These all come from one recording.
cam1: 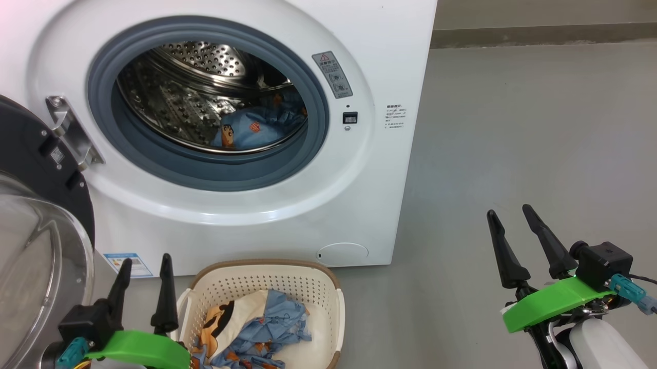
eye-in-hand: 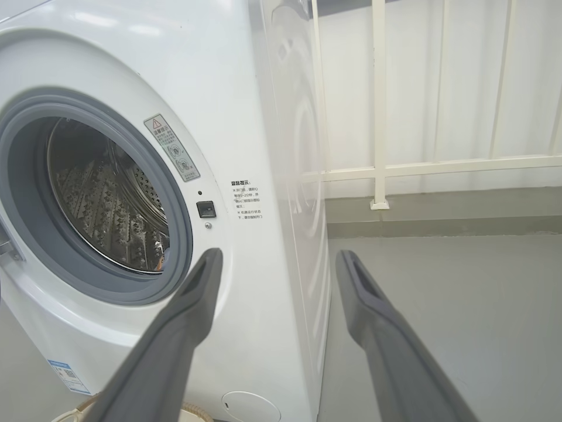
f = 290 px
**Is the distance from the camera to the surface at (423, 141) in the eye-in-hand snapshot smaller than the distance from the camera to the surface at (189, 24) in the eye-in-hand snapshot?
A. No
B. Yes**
A

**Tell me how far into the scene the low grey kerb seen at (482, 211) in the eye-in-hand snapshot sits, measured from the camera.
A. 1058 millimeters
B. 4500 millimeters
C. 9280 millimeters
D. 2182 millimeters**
A

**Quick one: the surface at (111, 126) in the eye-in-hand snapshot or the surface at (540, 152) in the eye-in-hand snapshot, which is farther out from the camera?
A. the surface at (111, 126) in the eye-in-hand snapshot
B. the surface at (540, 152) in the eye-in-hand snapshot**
B

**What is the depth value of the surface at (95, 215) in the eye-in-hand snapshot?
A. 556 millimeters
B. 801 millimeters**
A

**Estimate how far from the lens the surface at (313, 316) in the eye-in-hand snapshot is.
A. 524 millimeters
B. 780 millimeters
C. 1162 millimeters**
A

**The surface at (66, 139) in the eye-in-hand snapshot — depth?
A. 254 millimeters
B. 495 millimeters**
B

